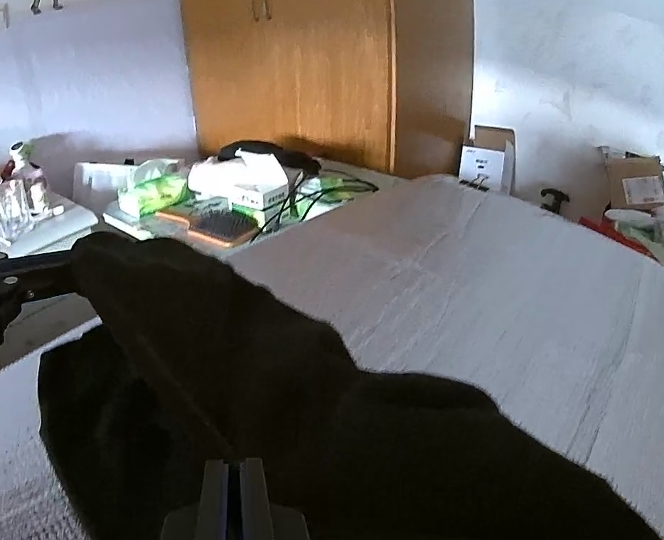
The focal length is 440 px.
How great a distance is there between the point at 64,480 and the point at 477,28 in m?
1.614

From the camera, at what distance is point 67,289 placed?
19.4 centimetres

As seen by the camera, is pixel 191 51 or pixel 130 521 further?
pixel 191 51

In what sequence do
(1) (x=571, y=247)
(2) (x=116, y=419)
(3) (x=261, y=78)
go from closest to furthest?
1. (2) (x=116, y=419)
2. (1) (x=571, y=247)
3. (3) (x=261, y=78)

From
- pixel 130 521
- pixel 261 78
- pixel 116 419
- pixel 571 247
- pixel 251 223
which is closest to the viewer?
pixel 130 521

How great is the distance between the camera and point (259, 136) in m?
1.349

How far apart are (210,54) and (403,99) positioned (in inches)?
27.21

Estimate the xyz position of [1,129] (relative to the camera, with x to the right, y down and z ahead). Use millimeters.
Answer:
(-933, -482, 978)

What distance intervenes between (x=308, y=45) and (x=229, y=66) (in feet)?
1.116

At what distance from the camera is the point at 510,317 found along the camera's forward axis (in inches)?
13.97

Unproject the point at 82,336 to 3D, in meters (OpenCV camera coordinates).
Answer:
(-0.179, 0.044, 0.274)

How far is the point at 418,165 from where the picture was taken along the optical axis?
4.061ft

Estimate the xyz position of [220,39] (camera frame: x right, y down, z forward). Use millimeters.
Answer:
(-311, -772, 1256)

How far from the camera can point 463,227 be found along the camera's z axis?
20.22 inches

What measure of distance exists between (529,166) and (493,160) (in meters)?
0.154

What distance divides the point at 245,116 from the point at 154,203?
0.616 metres

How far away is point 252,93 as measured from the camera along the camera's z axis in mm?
1284

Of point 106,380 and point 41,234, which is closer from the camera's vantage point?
point 106,380

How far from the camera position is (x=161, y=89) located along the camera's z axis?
138.2cm

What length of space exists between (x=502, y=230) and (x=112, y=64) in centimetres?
130.5

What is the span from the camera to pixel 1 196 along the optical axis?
81.2 cm

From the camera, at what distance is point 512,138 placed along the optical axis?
4.456 ft

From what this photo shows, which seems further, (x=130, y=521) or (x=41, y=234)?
(x=41, y=234)
